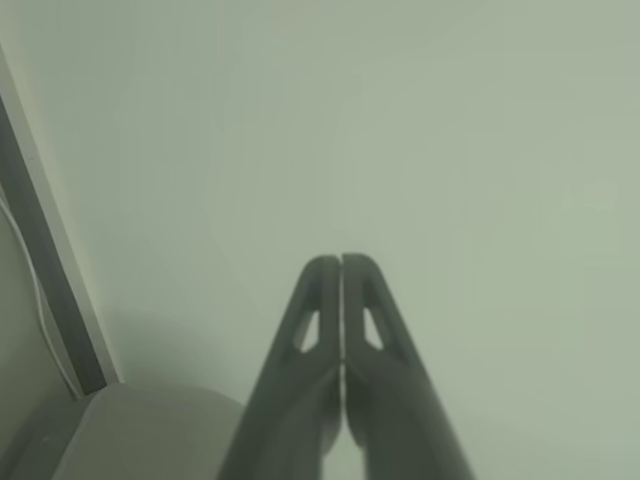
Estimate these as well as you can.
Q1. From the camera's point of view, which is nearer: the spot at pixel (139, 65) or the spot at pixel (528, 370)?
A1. The spot at pixel (139, 65).

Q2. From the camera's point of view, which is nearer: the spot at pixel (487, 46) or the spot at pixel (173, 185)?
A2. The spot at pixel (487, 46).

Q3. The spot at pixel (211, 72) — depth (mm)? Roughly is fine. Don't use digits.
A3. Seven hundred fourteen millimetres.

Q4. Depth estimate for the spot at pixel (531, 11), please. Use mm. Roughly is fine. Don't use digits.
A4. Six hundred thirty-five millimetres.

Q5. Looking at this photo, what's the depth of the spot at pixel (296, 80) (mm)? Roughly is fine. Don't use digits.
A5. Seven hundred seven millimetres.

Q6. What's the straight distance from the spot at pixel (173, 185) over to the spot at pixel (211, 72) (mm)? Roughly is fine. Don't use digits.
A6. One hundred seventy millimetres.

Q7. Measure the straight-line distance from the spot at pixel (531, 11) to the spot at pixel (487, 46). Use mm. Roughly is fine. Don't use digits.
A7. Fifty-nine millimetres.

